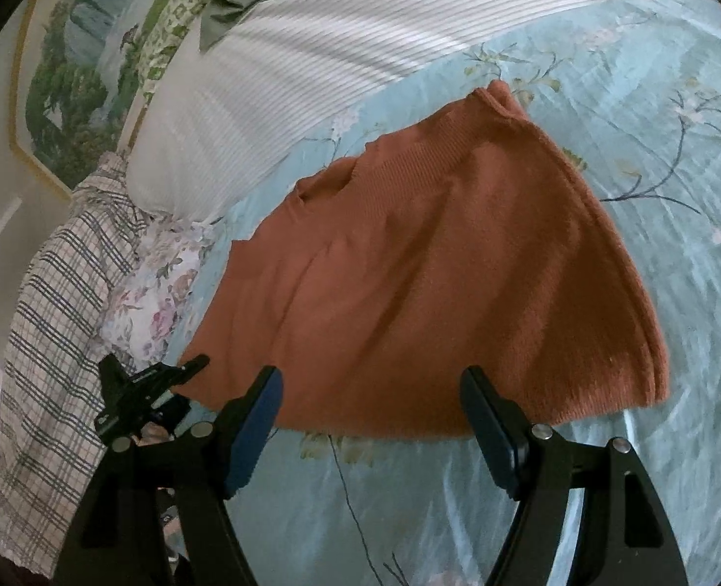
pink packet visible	No
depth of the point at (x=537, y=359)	0.113 m
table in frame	No
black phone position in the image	No black phone in this image
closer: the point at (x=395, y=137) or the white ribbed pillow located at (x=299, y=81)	The point at (x=395, y=137)
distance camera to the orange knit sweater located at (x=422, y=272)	0.184 m
